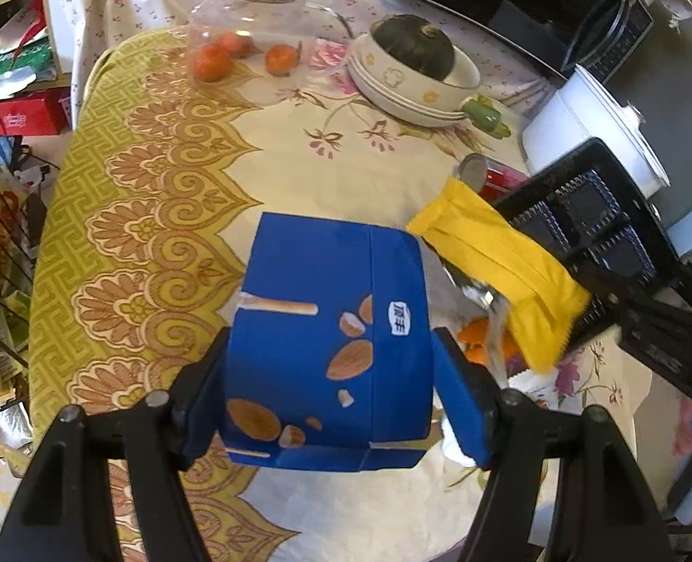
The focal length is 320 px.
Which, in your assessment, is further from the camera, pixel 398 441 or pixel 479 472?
pixel 479 472

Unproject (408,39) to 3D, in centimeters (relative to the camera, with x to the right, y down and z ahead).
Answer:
(6.9, -25.0, 26.5)

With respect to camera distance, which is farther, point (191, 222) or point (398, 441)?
point (191, 222)

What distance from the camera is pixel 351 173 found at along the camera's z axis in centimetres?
28.0

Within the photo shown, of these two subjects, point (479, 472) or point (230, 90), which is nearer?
point (479, 472)

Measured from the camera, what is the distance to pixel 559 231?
7.07 inches

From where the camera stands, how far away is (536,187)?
0.606ft

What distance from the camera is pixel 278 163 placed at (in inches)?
10.06

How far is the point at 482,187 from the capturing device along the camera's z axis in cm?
28.1

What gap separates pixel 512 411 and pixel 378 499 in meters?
0.159

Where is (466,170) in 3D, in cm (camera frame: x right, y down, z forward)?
(12.7, -11.2, 30.5)

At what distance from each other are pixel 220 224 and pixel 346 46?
0.336 m

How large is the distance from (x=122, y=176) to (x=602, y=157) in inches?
14.00

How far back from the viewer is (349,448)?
8.8 cm

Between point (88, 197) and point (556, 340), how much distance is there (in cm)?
33.2

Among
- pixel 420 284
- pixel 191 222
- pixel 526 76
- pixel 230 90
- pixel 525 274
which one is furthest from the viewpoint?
pixel 526 76

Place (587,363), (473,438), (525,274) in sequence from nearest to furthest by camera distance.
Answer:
(473,438)
(525,274)
(587,363)

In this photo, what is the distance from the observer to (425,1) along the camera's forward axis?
0.321 m

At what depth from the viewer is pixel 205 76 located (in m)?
0.258

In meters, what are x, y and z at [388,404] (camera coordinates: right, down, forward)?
(0.013, 0.039, 0.096)

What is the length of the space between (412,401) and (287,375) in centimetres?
4.1

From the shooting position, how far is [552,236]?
7.17 inches

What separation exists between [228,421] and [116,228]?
178 mm
